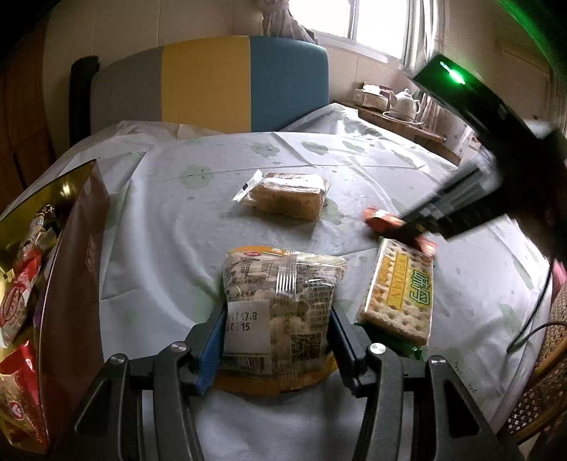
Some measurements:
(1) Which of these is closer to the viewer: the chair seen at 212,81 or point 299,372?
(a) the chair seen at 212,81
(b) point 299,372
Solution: (b)
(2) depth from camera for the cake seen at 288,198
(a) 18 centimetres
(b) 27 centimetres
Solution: (a)
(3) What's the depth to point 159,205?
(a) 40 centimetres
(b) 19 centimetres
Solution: (b)
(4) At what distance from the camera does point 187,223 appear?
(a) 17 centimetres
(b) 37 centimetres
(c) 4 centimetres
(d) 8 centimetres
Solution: (a)
